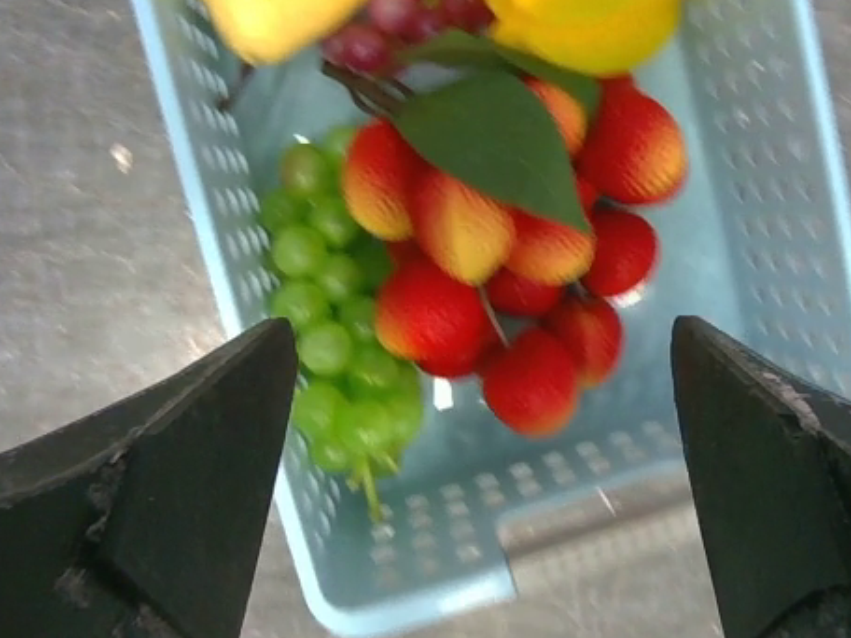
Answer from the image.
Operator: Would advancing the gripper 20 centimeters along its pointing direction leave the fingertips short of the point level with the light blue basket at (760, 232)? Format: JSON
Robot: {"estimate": false}
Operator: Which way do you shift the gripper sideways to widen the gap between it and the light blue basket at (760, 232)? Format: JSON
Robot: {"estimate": "left"}
